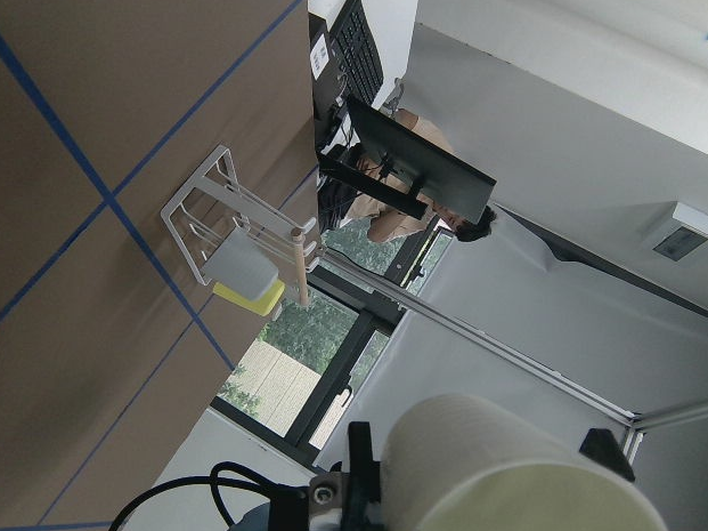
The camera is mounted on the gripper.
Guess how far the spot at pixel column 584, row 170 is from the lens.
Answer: About 2468 mm
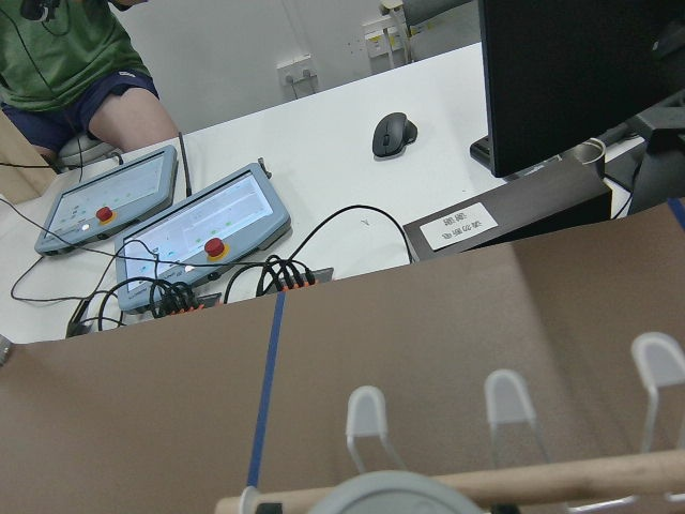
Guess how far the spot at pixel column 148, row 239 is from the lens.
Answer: About 864 mm
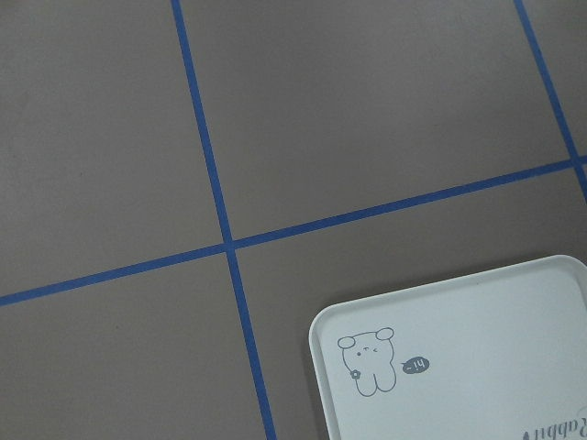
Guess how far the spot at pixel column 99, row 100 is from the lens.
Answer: About 492 mm
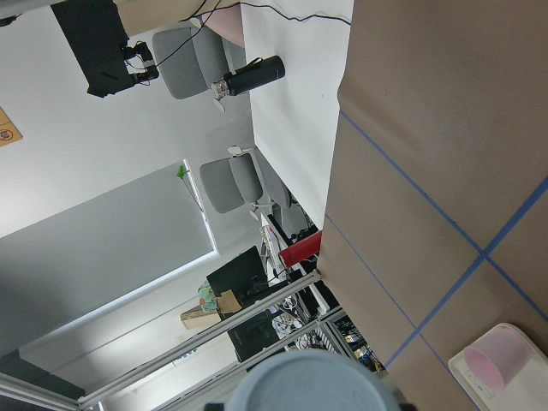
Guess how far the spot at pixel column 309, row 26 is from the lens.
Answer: About 999 mm
